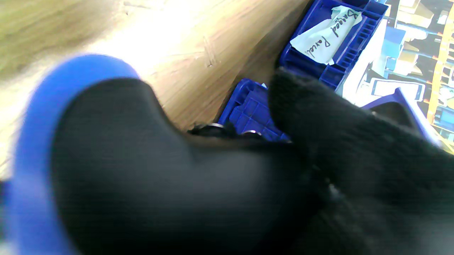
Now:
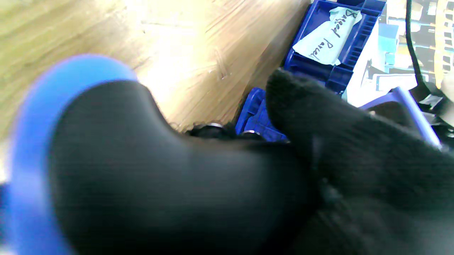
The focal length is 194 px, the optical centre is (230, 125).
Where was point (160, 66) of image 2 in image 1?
[144, 48]
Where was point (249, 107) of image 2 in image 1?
[237, 97]
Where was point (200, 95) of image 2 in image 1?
[186, 80]
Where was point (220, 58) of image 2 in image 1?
[208, 46]
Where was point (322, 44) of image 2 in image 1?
[319, 41]
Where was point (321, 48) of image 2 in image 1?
[318, 46]
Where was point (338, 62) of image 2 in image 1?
[332, 62]
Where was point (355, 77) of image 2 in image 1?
[352, 79]
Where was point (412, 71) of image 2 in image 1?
[410, 79]
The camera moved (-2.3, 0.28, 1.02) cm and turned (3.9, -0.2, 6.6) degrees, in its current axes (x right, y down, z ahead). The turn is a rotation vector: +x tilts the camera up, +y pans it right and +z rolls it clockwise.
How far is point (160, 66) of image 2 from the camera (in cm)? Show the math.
Same point in image 1: (144, 48)
Lens distortion: small
Corrected for the turn = (144, 48) rotated by (-3.9, 0.2, -6.6) degrees = (139, 73)
Parallax in x = 139 − 160 = -21 px
Pixels from centre = 139 − 230 = -91 px
Depth = (focal length × move right − pixels from centre × move ahead) ÷ parallax = (194 × (-2.3) − (-91) × 1.02) ÷ (-21) = (-446.2 − (-92.82)) ÷ (-21) = -353.38 ÷ (-21) = 16.8 cm
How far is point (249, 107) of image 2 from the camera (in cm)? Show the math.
Same point in image 1: (237, 97)
Lens distortion: small
Corrected for the turn = (237, 97) rotated by (-3.9, 0.2, -6.6) degrees = (235, 110)
Parallax in x = 235 − 249 = -14 px
Pixels from centre = 235 − 230 = 5 px
Depth = (focal length × move right − pixels from centre × move ahead) ÷ parallax = (194 × (-2.3) − 5 × 1.02) ÷ (-14) = (-446.2 − 5.1) ÷ (-14) = -451.3 ÷ (-14) = 32.2 cm
